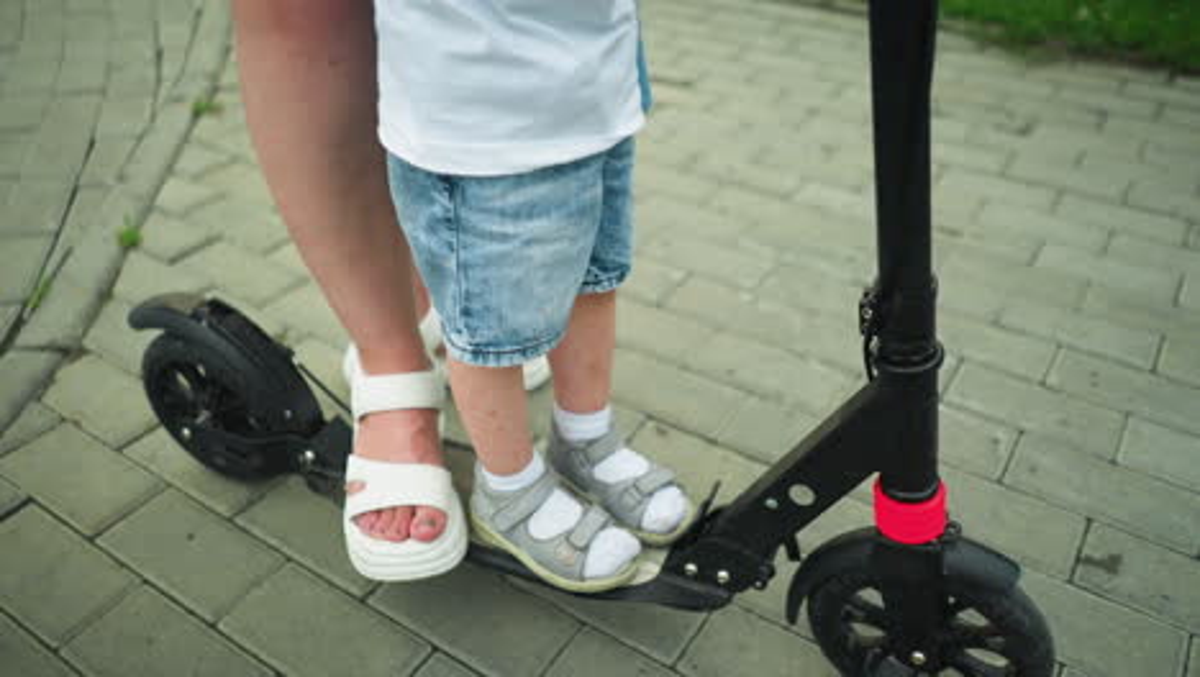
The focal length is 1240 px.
object width the gray sandal at (542, 552) (mm): 75
gripper opening for the white sandal at (398, 483) (mm): 93
length estimate for the red tape on scooter pole (mm): 52
sensor-to-white sandal at (398, 483) distance (mm): 1104
